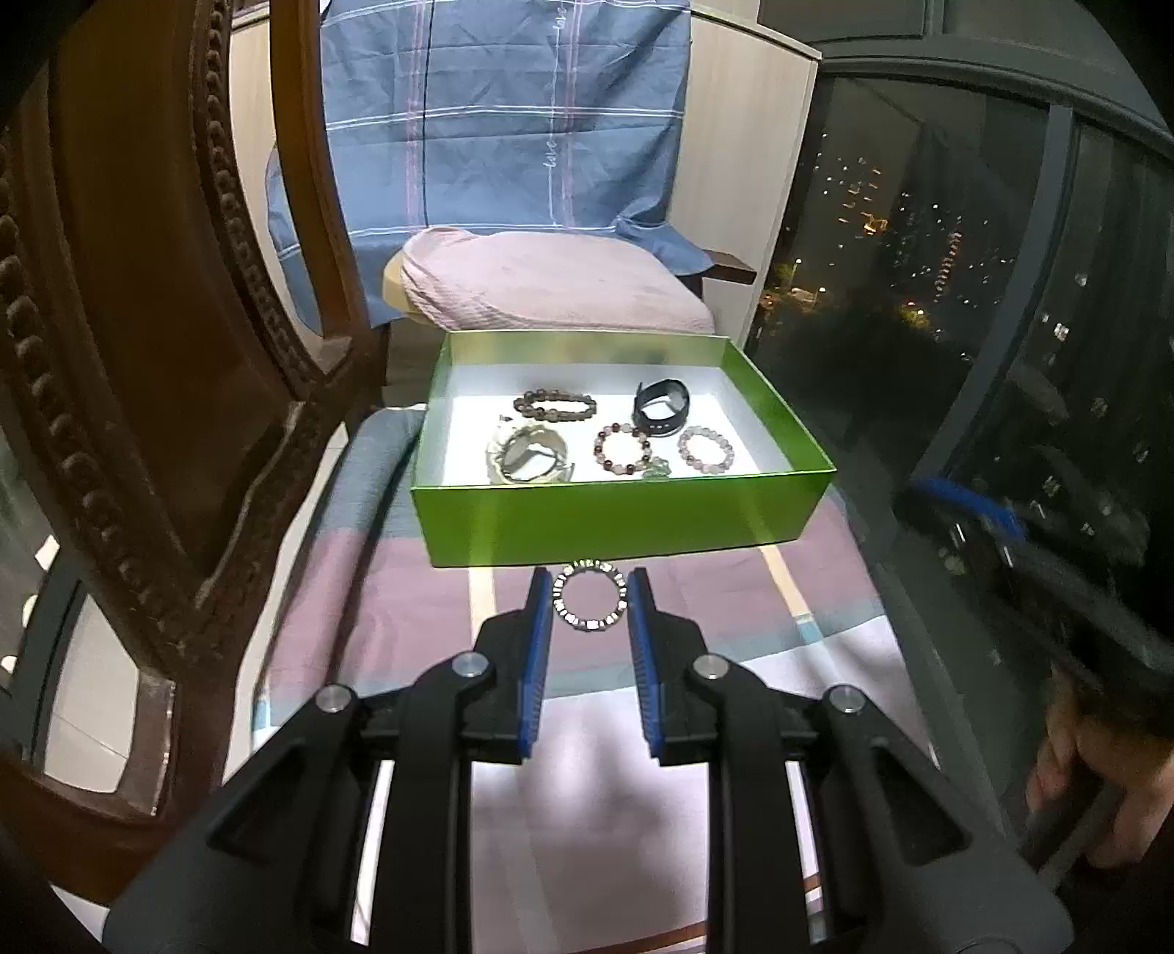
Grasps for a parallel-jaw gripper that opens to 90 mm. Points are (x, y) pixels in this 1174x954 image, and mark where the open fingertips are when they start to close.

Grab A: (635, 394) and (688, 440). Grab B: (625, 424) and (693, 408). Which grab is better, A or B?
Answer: B

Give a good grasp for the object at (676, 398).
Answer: [[613, 416], [698, 409]]

